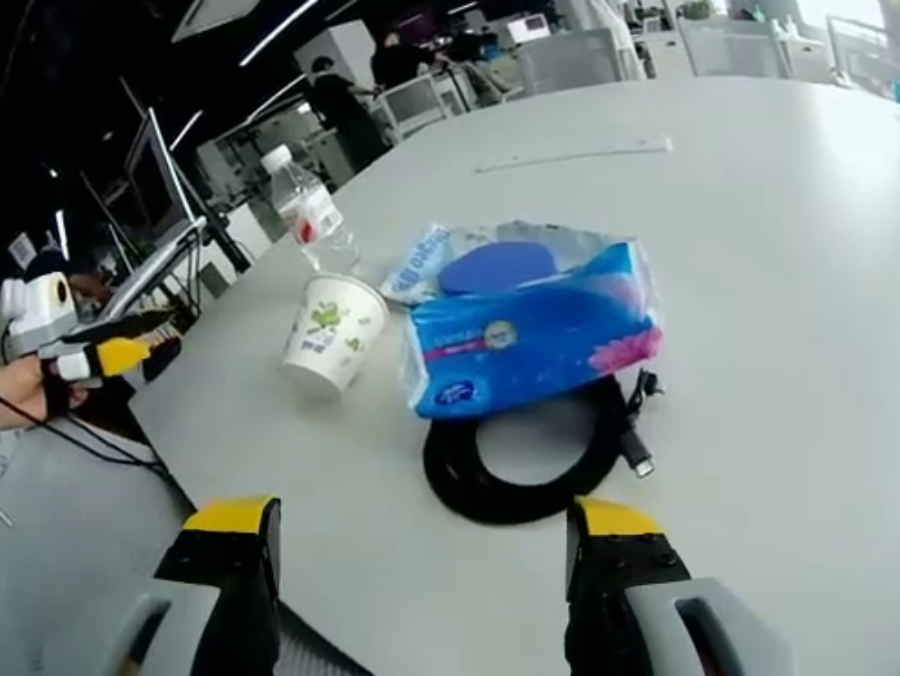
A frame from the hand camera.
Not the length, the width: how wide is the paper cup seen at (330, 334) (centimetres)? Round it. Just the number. 6
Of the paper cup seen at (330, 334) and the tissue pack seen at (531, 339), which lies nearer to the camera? tissue pack
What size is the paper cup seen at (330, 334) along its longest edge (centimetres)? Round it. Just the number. 9
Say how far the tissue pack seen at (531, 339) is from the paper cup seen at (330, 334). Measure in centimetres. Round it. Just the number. 14
